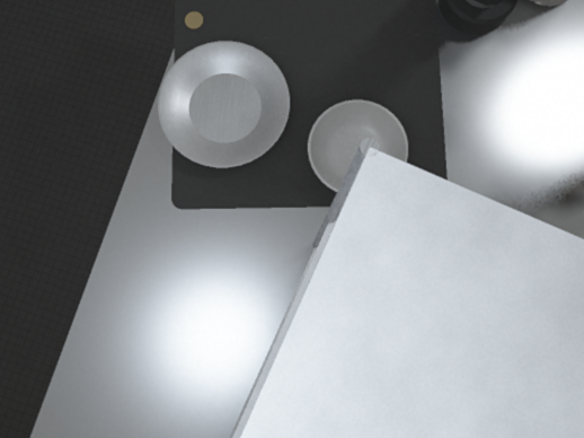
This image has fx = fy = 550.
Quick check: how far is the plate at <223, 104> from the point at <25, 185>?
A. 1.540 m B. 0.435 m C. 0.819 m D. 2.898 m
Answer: C
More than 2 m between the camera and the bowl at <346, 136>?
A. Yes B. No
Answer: B
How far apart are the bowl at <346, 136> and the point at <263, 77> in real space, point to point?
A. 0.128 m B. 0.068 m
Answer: A
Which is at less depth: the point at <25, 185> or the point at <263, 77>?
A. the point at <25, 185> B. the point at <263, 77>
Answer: B
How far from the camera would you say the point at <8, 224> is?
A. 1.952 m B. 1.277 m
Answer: B
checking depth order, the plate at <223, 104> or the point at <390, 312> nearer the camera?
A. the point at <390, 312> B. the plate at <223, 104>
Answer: A
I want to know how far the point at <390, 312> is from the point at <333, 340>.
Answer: 0.026 m
